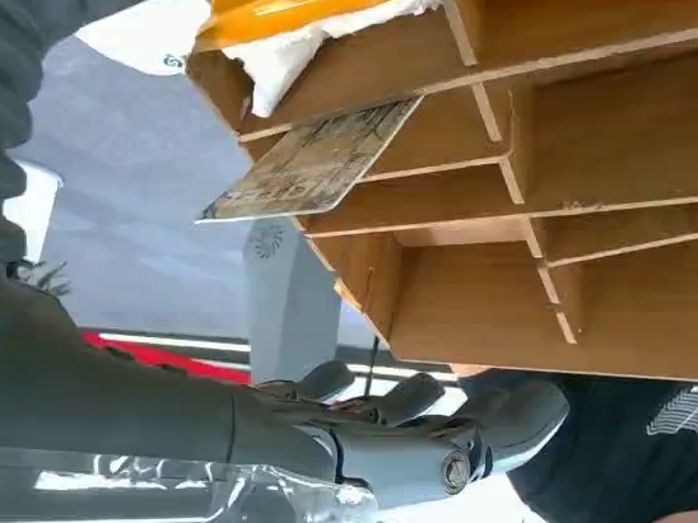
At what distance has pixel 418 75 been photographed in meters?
0.165

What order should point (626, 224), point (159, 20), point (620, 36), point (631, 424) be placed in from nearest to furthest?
point (620, 36)
point (626, 224)
point (159, 20)
point (631, 424)

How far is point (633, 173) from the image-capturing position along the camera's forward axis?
6.36 inches

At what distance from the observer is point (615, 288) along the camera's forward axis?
0.743 feet

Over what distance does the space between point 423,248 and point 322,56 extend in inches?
5.01

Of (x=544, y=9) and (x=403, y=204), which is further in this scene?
(x=403, y=204)

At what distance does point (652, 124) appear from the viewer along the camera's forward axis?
0.165m

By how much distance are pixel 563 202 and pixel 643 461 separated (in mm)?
696

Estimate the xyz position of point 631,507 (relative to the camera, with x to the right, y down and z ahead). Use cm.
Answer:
(38.3, 33.4, 70.6)

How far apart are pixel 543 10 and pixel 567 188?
5.5 centimetres

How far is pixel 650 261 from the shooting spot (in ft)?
0.728

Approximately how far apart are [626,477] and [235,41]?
0.754 m

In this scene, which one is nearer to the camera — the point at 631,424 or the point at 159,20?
the point at 159,20

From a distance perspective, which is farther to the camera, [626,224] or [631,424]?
[631,424]

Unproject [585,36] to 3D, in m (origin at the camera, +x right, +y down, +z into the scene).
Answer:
(0.060, -0.058, 0.137)

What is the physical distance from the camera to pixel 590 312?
0.229 m

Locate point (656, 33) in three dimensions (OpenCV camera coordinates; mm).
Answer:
(73, -54, 126)

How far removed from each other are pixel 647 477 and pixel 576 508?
108 mm

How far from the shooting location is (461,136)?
0.585 feet

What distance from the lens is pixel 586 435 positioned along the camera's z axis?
711 millimetres

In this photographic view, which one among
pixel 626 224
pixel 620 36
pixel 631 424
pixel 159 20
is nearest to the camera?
pixel 620 36

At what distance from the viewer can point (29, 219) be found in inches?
126.26

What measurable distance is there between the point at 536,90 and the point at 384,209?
0.236 ft
